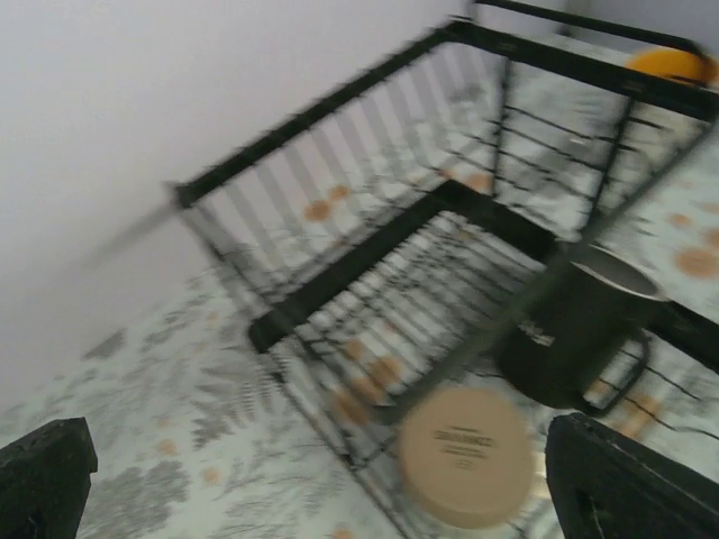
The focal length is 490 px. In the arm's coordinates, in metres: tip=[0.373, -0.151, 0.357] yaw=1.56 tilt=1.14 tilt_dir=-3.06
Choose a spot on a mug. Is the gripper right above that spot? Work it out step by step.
Mug: at (567, 339)
Spot straight below the gripper: below the image
Error right in the image ~ 0.137 m
Error up in the image ~ 0.154 m
Image right, in the arm's axes = (cos(yaw), sin(yaw)) = (cos(1.56), sin(1.56)) = (0.011, 1.000)
Image up, in the arm's axes = (-sin(yaw), cos(yaw)) = (-1.000, 0.011)
Move = error right * image right + error up * image up = 0.137 * (0.011, 1.000) + 0.154 * (-1.000, 0.011) = (-0.152, 0.139) m
Goal = tip + move = (0.373, -0.151) + (-0.152, 0.139) = (0.221, -0.012) m
Distance to move = sqrt((-0.152)**2 + 0.139**2) = 0.206 m
Lined up (within 0.02 m)? 0.206 >= 0.02, so no
